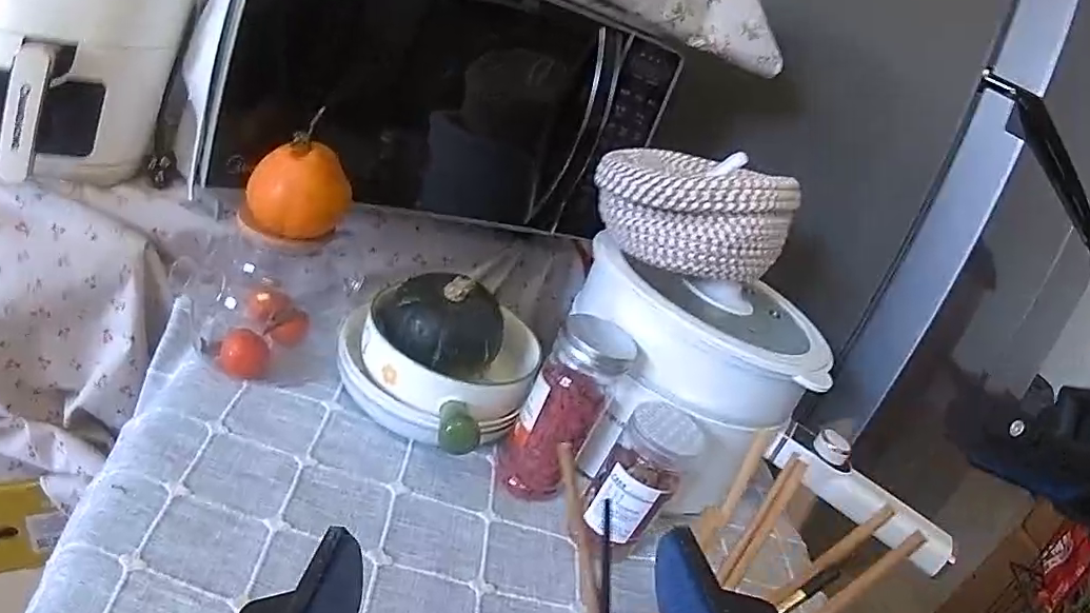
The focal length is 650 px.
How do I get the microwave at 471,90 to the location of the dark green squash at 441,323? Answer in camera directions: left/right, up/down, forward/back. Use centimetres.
1.8 centimetres to the left, 22.6 centimetres down, 4.9 centimetres back
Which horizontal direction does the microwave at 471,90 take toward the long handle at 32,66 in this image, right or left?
left
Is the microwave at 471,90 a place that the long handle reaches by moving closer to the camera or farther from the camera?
farther
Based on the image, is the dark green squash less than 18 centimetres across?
yes
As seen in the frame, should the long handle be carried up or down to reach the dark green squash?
down
